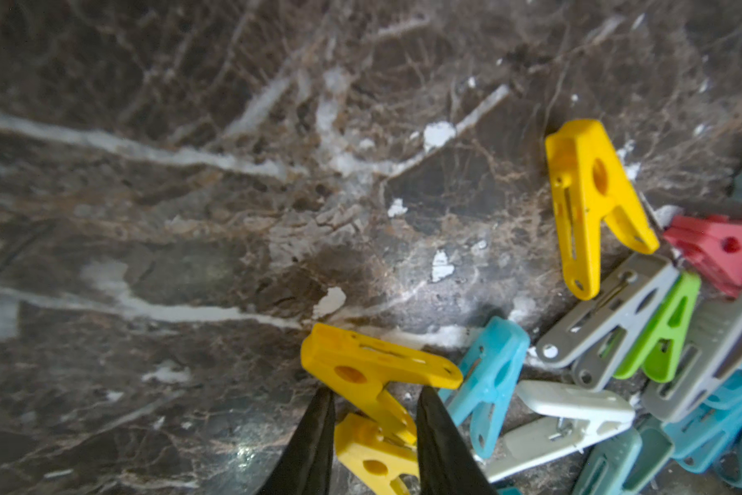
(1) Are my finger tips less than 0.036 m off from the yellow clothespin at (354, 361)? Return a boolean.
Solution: True
